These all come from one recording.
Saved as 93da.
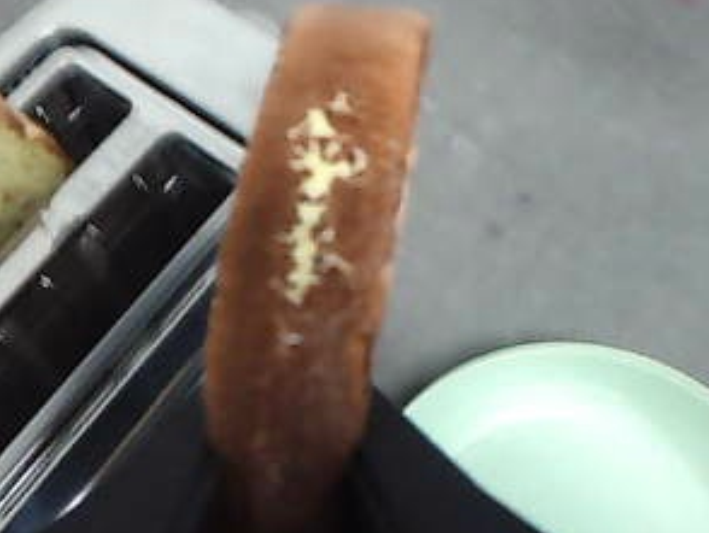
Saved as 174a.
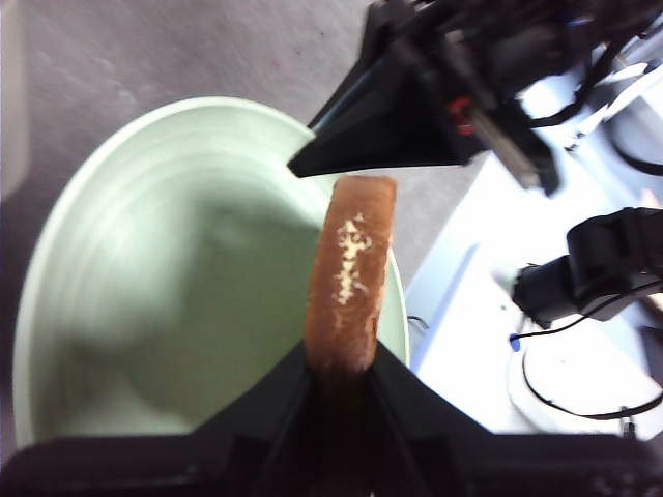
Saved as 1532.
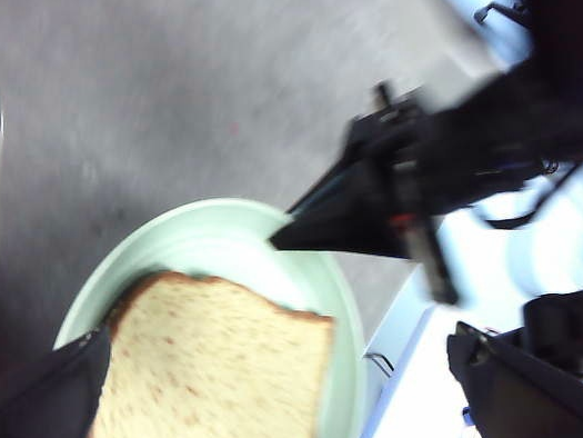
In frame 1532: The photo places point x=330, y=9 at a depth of 70 cm.
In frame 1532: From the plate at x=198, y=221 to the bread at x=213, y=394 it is 9 cm.
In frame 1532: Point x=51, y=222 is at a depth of 40 cm.
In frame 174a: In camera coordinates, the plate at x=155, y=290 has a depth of 19 cm.
